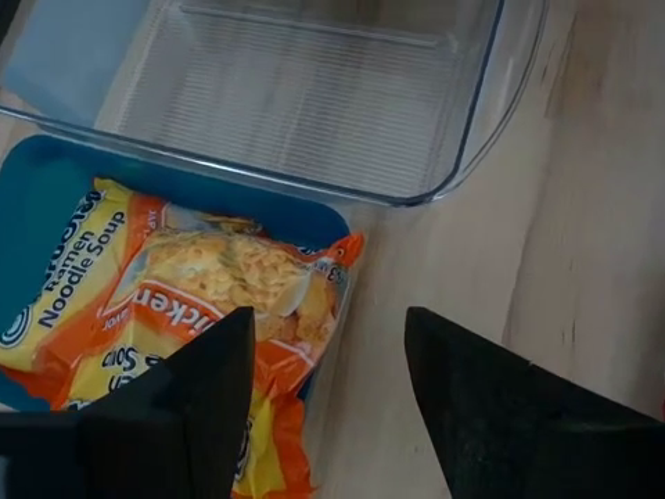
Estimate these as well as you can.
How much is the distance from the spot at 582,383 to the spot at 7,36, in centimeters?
It's about 33.4 cm.
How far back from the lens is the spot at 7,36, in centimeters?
About 21.4 cm.
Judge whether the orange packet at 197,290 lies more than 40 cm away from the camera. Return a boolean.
False
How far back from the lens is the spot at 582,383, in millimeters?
That's 226 mm.
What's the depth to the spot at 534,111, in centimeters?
Around 25.9 cm.
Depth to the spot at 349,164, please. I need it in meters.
0.264 m.
